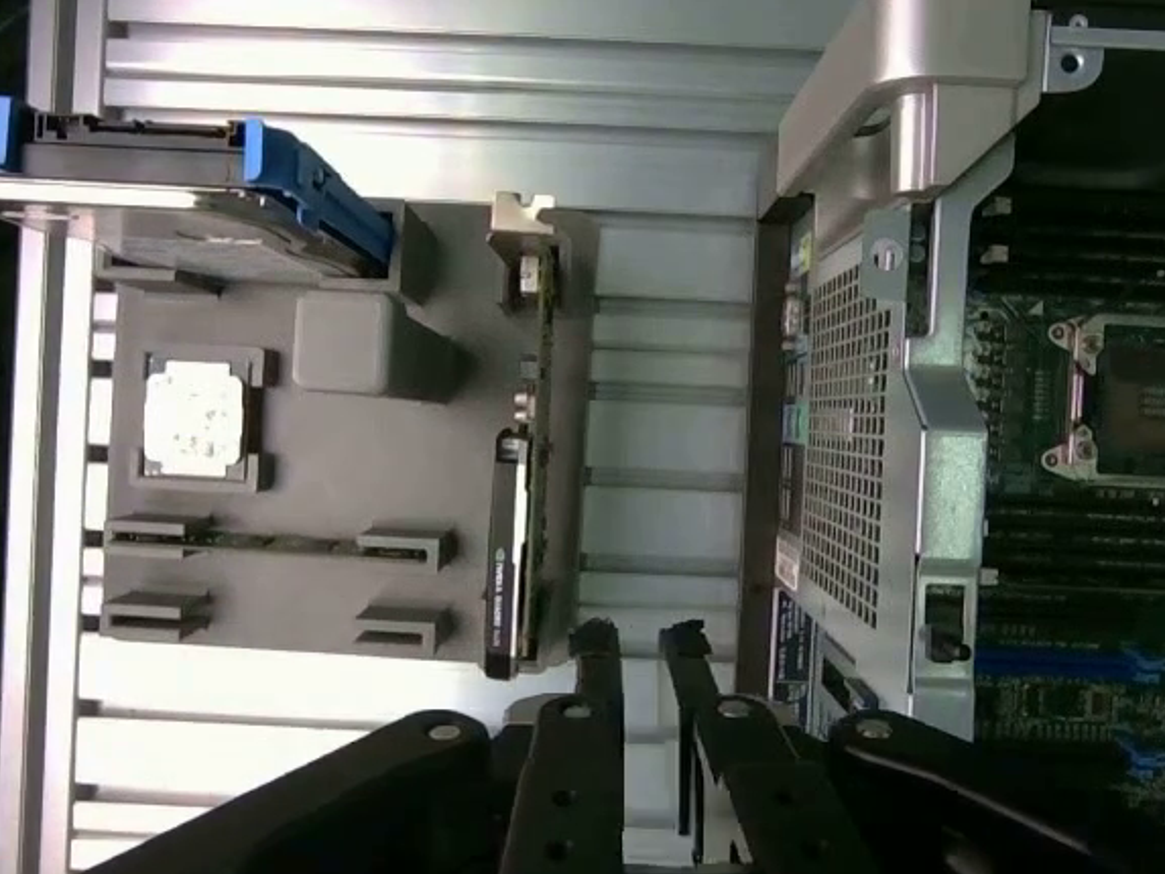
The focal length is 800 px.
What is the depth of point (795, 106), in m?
0.29
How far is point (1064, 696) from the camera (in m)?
0.35
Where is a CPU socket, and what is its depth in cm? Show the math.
Position in the image: (1157, 411)
Opposite edges: (1144, 487), (1151, 318)
Apparent size = sqrt((1151 - 1144)**2 + (487 - 318)**2) = 169 px
Physical size ~ 7.4 cm
Distance from the camera = focal length * physical size / apparent size = 800 * 7.4 / 169 = 35.0 cm
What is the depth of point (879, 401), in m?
0.23
